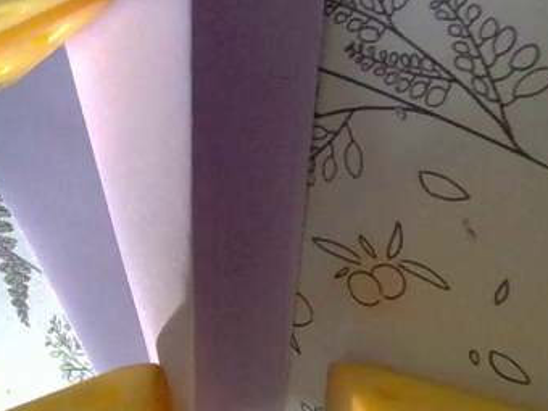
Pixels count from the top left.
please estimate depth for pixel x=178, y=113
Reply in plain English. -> The depth is 8.4 cm.
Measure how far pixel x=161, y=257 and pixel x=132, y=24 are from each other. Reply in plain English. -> Straight line: 3.4 cm.
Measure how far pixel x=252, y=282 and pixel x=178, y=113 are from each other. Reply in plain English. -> Looks like 2.7 cm.
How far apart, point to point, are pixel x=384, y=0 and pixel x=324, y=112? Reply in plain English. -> That's roughly 1.7 cm.
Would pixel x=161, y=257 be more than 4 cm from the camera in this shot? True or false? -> true
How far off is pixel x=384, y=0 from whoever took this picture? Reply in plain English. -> 7.9 cm, roughly.
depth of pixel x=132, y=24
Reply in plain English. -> The camera is 8.5 cm from pixel x=132, y=24.
